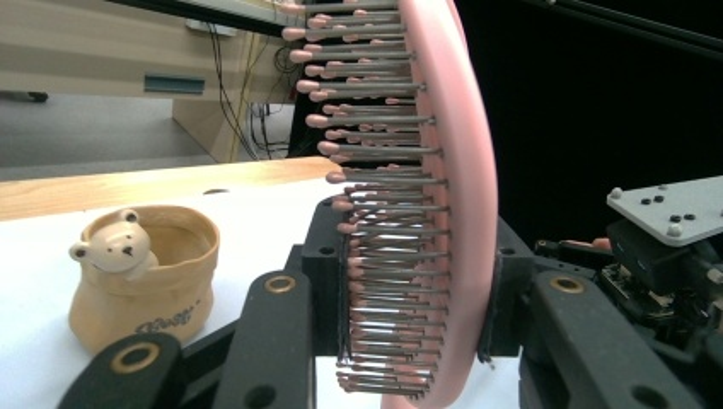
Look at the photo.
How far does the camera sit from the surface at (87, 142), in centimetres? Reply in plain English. The surface at (87, 142) appears at a camera distance of 150.3 centimetres.
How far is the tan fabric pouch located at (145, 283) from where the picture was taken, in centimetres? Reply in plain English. The camera is separated from the tan fabric pouch located at (145, 283) by 20.9 centimetres.
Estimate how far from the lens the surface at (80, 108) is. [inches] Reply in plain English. The distance between the lens and the surface at (80, 108) is 67.9 inches.
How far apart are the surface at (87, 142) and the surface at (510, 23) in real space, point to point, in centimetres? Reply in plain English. From the surface at (87, 142) to the surface at (510, 23) it is 164.1 centimetres.
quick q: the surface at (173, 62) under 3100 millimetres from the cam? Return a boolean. true
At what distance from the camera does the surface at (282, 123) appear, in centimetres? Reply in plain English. From the viewpoint of this photo, the surface at (282, 123) is 202.0 centimetres away.
